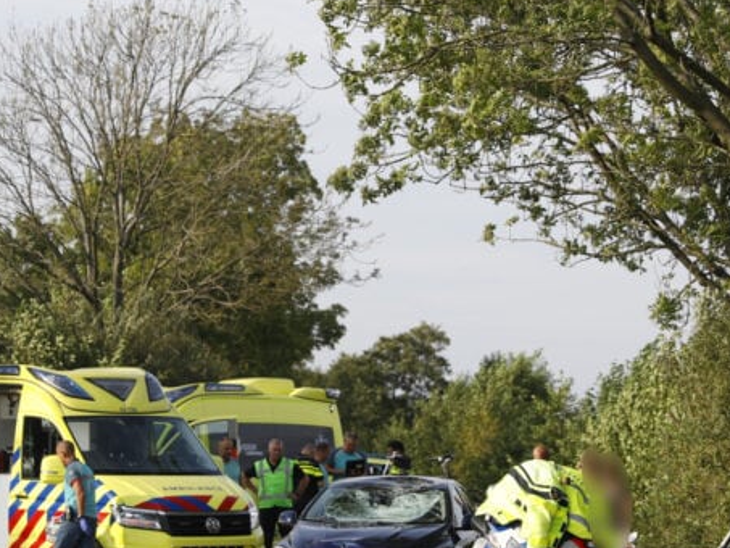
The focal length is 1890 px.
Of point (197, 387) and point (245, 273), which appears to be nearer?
point (197, 387)

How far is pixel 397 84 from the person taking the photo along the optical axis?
23.4 metres

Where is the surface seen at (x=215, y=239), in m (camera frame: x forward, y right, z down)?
(46.78, -3.71, -0.86)

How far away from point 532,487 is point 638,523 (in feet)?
22.7

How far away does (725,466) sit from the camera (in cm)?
1782

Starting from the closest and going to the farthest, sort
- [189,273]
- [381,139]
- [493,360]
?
1. [381,139]
2. [189,273]
3. [493,360]

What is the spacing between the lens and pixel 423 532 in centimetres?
1796

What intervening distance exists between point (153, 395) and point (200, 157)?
23774 millimetres

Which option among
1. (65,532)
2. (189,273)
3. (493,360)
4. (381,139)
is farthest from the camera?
(493,360)

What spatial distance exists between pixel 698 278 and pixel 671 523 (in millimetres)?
9259

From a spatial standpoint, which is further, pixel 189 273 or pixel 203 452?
pixel 189 273

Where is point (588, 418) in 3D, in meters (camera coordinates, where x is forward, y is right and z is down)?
(34.45, 4.06, 2.62)

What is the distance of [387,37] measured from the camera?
22893 millimetres

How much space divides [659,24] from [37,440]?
8387 mm

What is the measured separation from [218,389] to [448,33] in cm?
680

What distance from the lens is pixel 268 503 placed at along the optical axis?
23832 millimetres

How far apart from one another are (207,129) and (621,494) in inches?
1225

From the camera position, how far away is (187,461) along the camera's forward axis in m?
21.4

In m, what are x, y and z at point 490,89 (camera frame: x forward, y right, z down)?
(22.42, 1.48, -2.17)

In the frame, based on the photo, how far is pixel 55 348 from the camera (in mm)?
37504

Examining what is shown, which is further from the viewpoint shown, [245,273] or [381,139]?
[245,273]

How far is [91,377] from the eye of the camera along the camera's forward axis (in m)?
21.9

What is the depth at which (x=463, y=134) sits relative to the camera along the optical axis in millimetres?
23948
